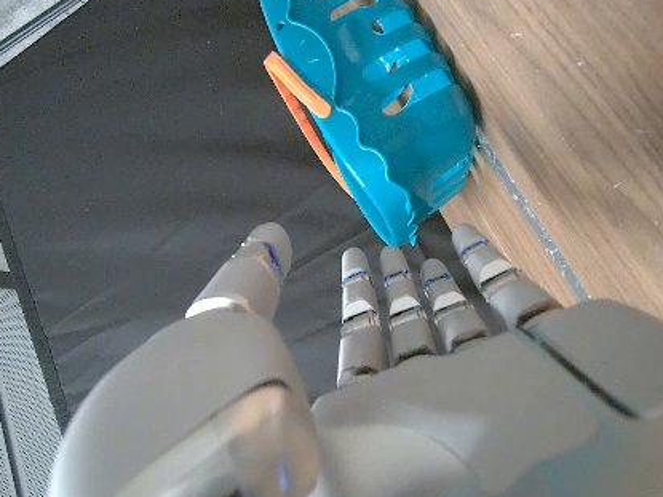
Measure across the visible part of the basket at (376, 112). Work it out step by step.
Real span ≈ 10.4 cm
Edge pixels: (313, 127), (437, 47)
Span in the image = sqrt((437 - 313)^2 + (127 - 47)^2) = 148 px
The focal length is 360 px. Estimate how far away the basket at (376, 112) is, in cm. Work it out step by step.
Depth = focal length * real span / span in the image = 360 * 10.4 / 148 = 25.3 cm
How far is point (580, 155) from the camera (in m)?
0.175
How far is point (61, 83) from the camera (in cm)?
77.4
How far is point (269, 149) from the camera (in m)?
0.648
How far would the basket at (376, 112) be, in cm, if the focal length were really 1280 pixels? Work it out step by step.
Depth = focal length * real span / span in the image = 1280 * 10.4 / 148 = 89.9 cm
